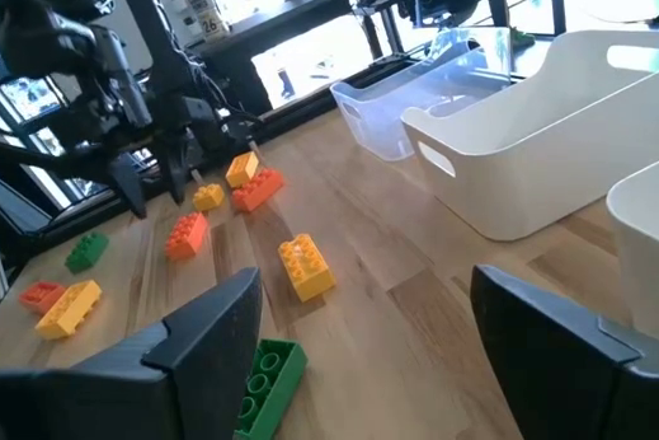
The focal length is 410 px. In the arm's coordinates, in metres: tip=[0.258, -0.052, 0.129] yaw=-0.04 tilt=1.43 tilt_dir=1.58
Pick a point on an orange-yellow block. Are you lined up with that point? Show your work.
Orange-yellow block: pixel (67, 312)
Where the gripper would land if it went straight down: below the picture
Error right in the picture ~ -0.354 m
Error up in the picture ~ 0.239 m
Picture right, in the arm's axes = (cos(yaw), sin(yaw)) = (cos(-0.04), sin(-0.04)) = (0.999, -0.040)
Picture up, in the arm's axes = (-sin(yaw), cos(yaw)) = (0.040, 0.999)
Move = error right * picture right + error up * picture up = -0.354 * (0.999, -0.040) + 0.239 * (0.040, 0.999) = (-0.344, 0.253) m
Target = tip + move = (0.258, -0.052) + (-0.344, 0.253) = (-0.086, 0.201) m
Distance to move = sqrt((-0.344)**2 + 0.253**2) = 0.427 m
Lined up (within 0.02 m)? 0.427 >= 0.02, so no
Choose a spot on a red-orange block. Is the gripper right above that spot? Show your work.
Red-orange block: pixel (252, 196)
Where the gripper would land if it went straight down: below the picture
Error right in the picture ~ -0.164 m
Error up in the picture ~ 0.379 m
Picture right, in the arm's axes = (cos(yaw), sin(yaw)) = (cos(-0.04), sin(-0.04)) = (0.999, -0.040)
Picture up, in the arm's axes = (-sin(yaw), cos(yaw)) = (0.040, 0.999)
Move = error right * picture right + error up * picture up = -0.164 * (0.999, -0.040) + 0.379 * (0.040, 0.999) = (-0.149, 0.385) m
Target = tip + move = (0.258, -0.052) + (-0.149, 0.385) = (0.109, 0.333) m
Distance to move = sqrt((-0.149)**2 + 0.385**2) = 0.413 m
Lined up (within 0.02 m)? 0.413 >= 0.02, so no
